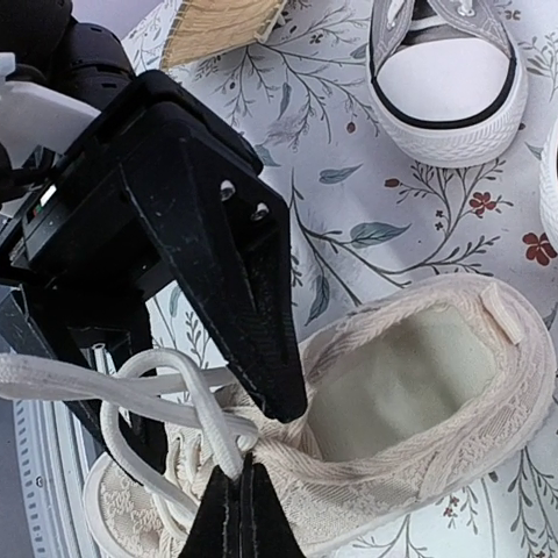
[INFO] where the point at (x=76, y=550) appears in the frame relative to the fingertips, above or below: Below
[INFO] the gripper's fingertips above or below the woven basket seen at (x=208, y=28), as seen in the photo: Below
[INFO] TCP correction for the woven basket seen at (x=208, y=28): Left: 2.5 centimetres, then up: 16.1 centimetres
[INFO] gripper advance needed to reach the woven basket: 33.0 centimetres
